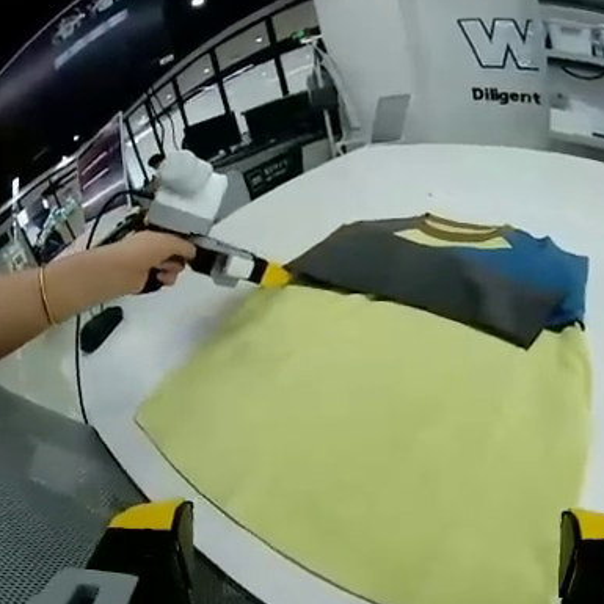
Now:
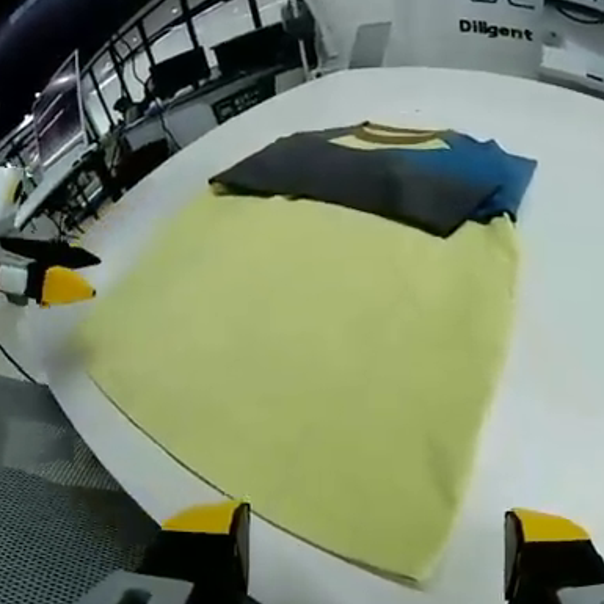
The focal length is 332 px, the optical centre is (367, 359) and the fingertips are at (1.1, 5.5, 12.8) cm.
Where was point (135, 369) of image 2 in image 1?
[208, 447]
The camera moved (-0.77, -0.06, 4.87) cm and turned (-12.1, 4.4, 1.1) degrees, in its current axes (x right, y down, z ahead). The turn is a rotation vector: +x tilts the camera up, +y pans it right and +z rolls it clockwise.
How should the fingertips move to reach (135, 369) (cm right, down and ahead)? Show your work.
Same point in image 1: (208, 447)
Lens distortion: too large to triangulate
Estimated depth ≈ 20.1 cm
Right of the camera ≈ -17.1 cm
Down from the camera ≈ 0.7 cm
Offset = (right, down, depth) - fingertips = (-17.1, 0.7, 20.1) - (1.1, 5.5, 12.8) = (-18.2, -4.8, 7.3) cm
Is that point where the fingertips would close? no
